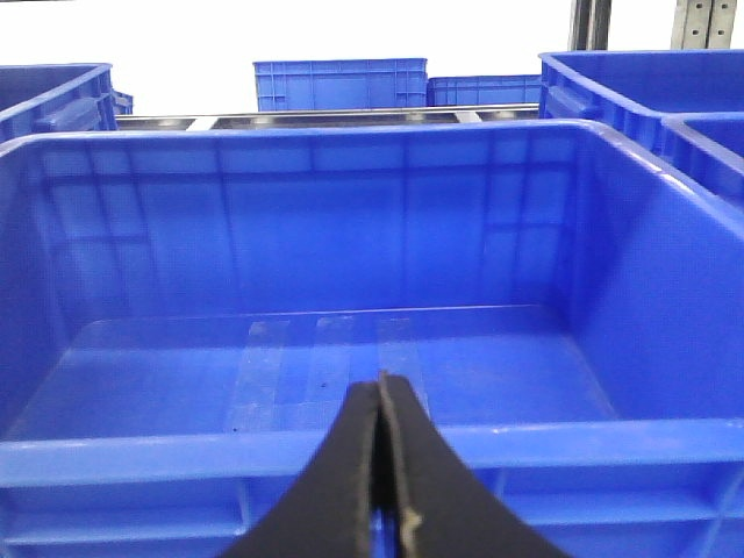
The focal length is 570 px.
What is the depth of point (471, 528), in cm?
6.6
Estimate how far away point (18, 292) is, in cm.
38.0
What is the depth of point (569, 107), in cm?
54.5
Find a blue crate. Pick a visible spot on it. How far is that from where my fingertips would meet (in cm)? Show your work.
Where the fingertips would meet: pixel (379, 421), depth ≈ 11.7 cm
Blue crate: pixel (308, 84), depth ≈ 108.6 cm
Forward = object depth - fingertip depth = 108.6 - 11.7 = 96.9 cm
Right of the fingertips ≈ -13.0 cm
Down from the fingertips ≈ -37.9 cm
Straight-line distance = √(forward² + right² + down²) = √(96.9² + (-13.0)² + (-37.9)²) = 104.9 cm
